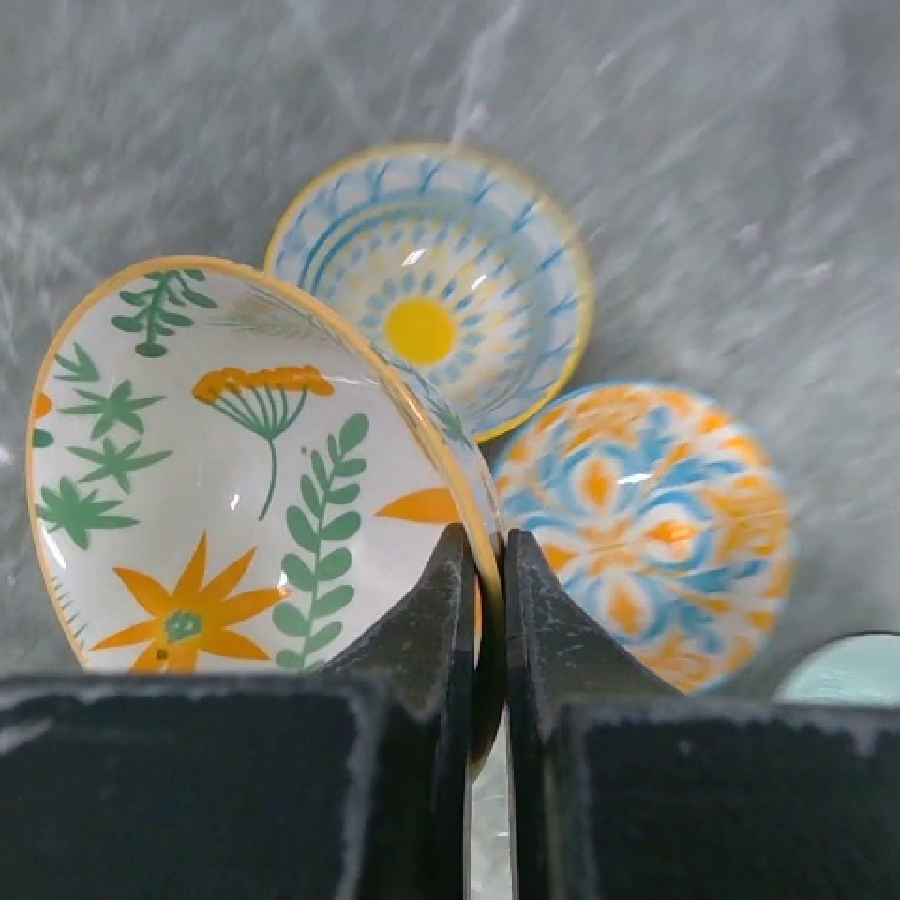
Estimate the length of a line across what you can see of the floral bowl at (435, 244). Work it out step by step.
Actual span ≈ 12.0 cm
Edge pixels: (330, 169), (575, 365)
Apparent span = √((575 - 330)² + (365 - 169)²) = 314 px
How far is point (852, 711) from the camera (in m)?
0.03
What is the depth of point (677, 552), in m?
0.32
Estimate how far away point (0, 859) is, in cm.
3.0
